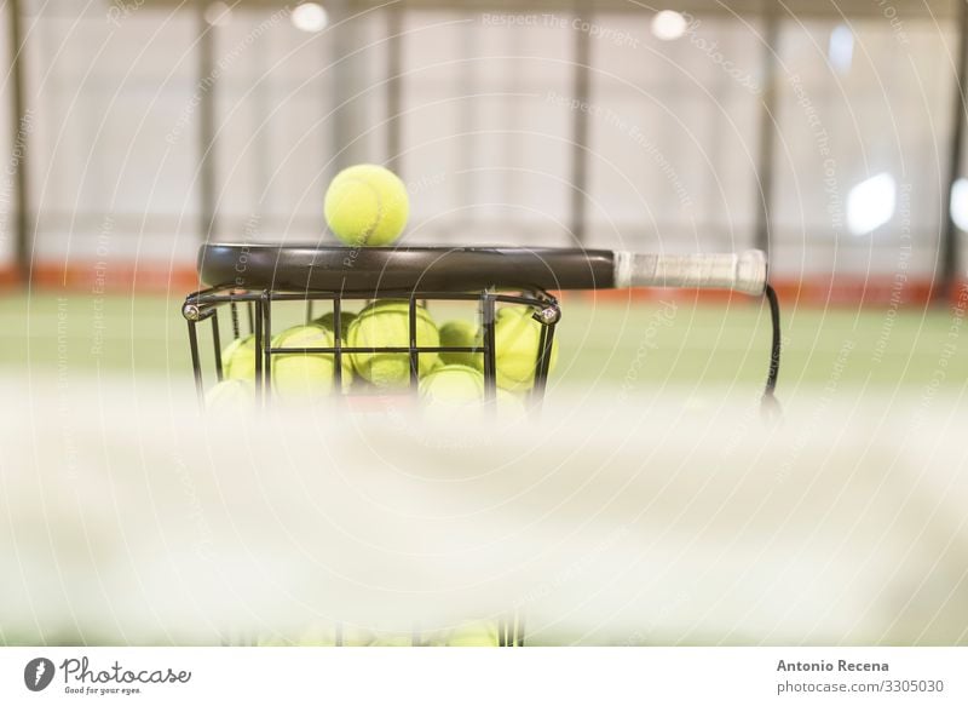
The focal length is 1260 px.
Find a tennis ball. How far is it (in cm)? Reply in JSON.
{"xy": [391, 336], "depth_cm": 94.6}
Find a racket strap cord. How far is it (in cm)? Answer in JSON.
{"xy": [773, 353], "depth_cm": 96.4}
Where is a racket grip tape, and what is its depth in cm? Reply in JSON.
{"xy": [693, 271], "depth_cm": 93.8}
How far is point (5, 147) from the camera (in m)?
1.025
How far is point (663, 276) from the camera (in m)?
0.940
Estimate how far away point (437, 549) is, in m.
1.018
